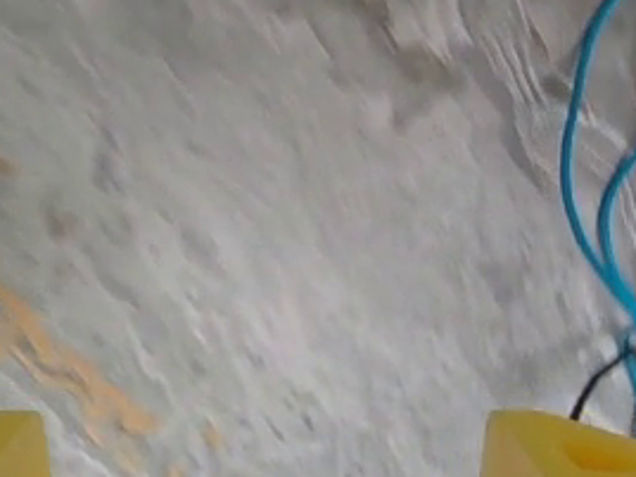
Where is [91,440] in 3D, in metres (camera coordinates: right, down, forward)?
(-0.036, 0.031, 0.149)

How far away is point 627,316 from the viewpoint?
214 mm

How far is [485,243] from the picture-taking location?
18.6cm

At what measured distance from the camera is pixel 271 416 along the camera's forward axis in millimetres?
167

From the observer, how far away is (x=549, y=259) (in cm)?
19.7

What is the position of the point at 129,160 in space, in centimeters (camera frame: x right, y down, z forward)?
(-2.9, -1.2, 14.2)

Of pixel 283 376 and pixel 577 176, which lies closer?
pixel 283 376

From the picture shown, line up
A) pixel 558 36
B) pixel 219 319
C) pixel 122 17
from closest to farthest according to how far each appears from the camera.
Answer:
pixel 122 17, pixel 219 319, pixel 558 36

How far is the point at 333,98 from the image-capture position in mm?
160

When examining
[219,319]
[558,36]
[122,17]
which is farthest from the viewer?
[558,36]

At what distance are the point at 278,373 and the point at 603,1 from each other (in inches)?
3.96

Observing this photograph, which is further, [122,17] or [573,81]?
[573,81]

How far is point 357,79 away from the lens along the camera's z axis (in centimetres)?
16.1

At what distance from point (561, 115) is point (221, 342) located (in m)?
0.084

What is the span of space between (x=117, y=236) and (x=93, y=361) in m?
0.020

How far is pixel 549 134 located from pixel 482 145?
18mm

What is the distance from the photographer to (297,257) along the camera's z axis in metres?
0.163

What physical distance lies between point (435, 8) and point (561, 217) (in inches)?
2.15

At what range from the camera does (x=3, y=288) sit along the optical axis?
13.6 cm

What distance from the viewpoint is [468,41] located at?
6.83 inches

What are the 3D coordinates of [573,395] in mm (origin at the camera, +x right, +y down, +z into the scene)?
(54, 33, 209)

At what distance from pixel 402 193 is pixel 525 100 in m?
0.034
